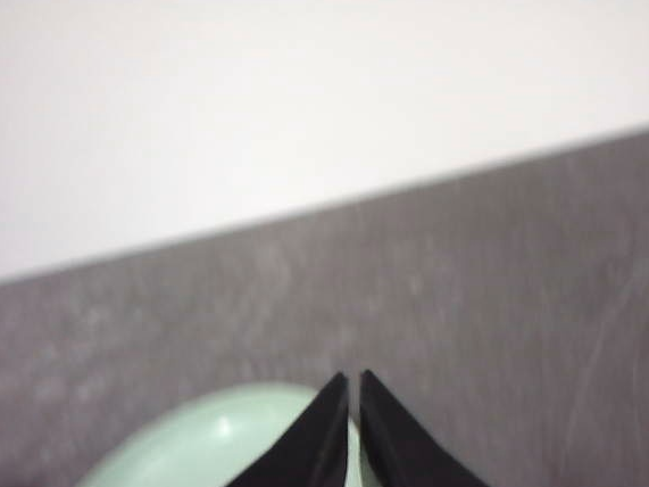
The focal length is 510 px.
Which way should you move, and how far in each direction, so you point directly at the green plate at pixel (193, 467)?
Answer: left 106 millimetres and down 179 millimetres
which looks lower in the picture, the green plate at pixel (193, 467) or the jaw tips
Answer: the green plate at pixel (193, 467)
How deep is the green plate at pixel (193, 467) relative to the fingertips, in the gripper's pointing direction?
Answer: approximately 170 millimetres
